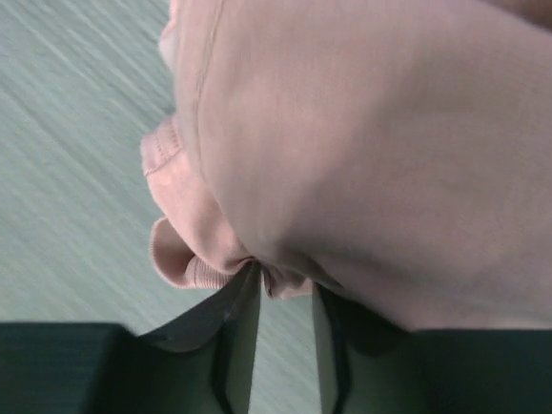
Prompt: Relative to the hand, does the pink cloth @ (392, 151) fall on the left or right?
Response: right

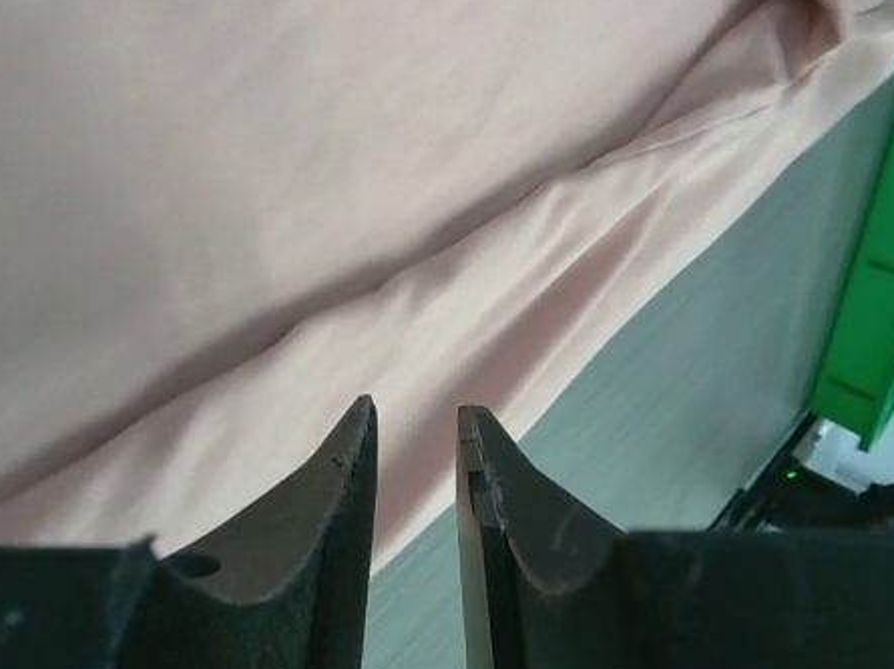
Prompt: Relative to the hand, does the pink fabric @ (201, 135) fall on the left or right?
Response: left

